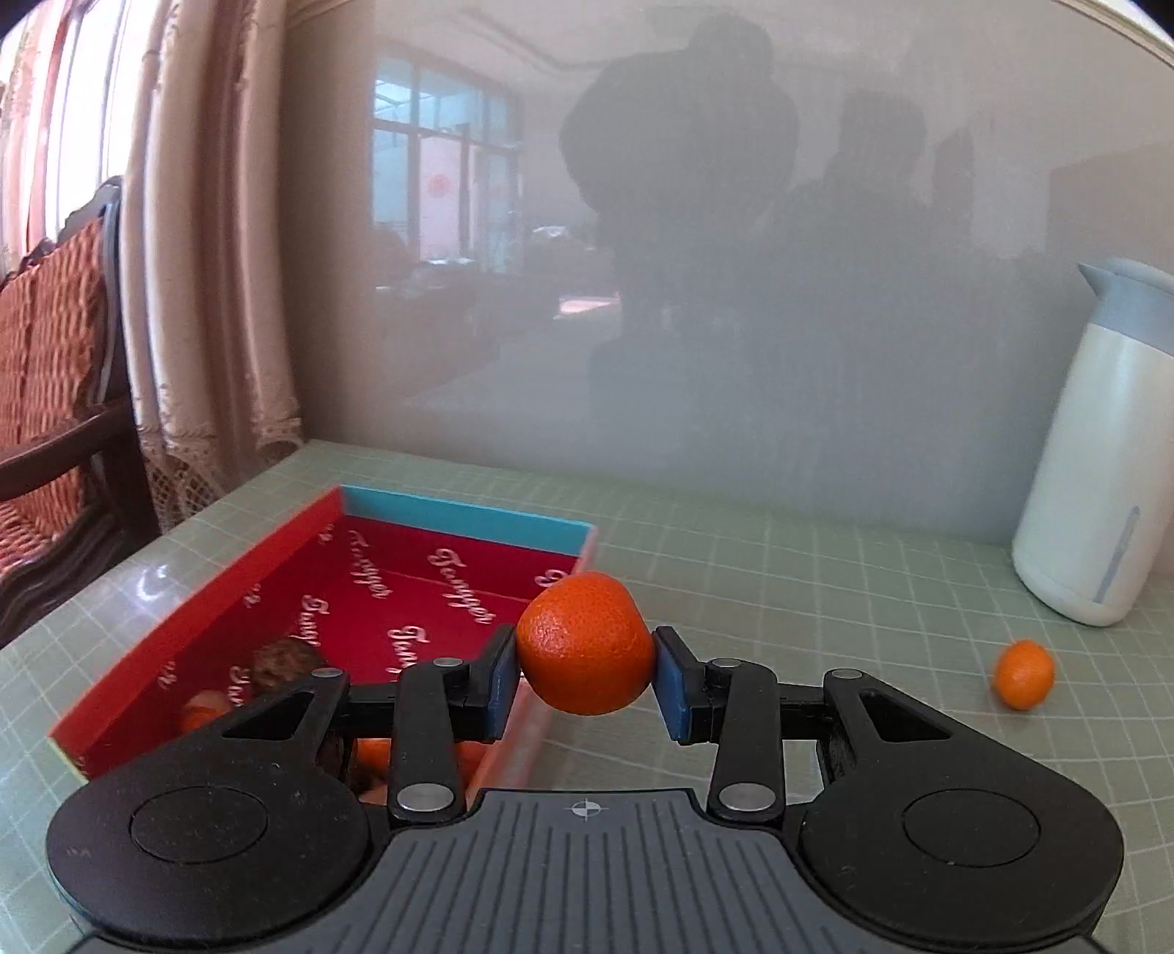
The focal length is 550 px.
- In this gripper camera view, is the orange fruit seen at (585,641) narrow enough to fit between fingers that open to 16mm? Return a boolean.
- false
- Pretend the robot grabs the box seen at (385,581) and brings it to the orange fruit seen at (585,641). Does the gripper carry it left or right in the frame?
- right
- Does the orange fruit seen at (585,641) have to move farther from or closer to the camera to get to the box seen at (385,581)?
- farther
